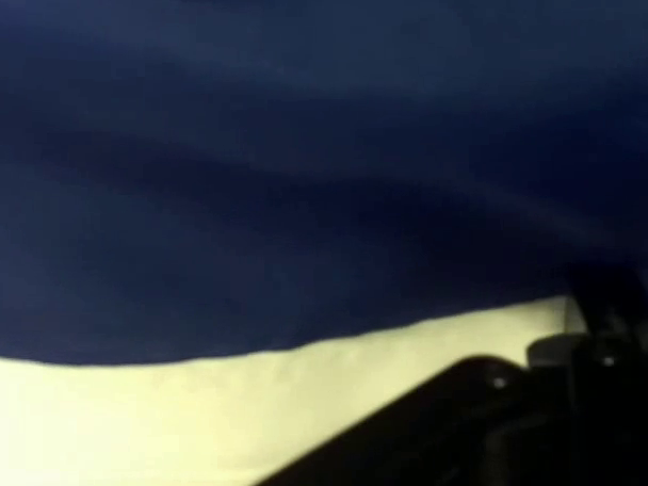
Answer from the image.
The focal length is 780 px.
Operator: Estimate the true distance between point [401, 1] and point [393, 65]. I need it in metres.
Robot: 0.011 m
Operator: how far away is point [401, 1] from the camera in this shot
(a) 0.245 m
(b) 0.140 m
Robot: b
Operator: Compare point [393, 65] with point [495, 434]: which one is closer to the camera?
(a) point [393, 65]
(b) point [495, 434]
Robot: b
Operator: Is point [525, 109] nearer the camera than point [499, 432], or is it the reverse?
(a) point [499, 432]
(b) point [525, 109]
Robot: a
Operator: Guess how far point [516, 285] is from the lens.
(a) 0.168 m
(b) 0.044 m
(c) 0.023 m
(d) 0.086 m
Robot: a
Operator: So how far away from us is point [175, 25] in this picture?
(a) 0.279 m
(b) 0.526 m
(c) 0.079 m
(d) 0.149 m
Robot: d
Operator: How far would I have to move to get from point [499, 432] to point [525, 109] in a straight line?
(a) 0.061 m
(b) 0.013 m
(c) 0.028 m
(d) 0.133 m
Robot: a
